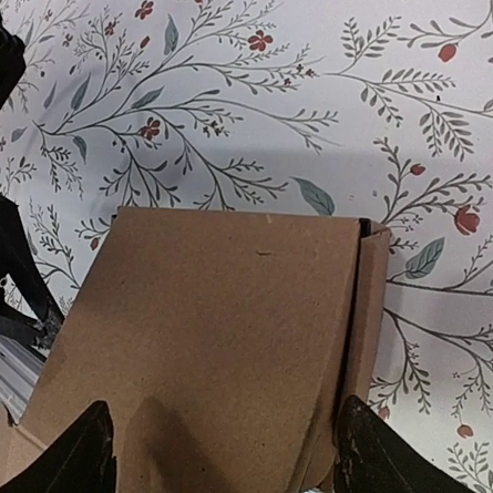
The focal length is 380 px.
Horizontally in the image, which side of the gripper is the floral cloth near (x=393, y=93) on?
right
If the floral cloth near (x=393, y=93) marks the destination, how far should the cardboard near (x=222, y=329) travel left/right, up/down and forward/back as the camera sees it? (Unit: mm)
82 mm right, 94 mm up, 49 mm forward
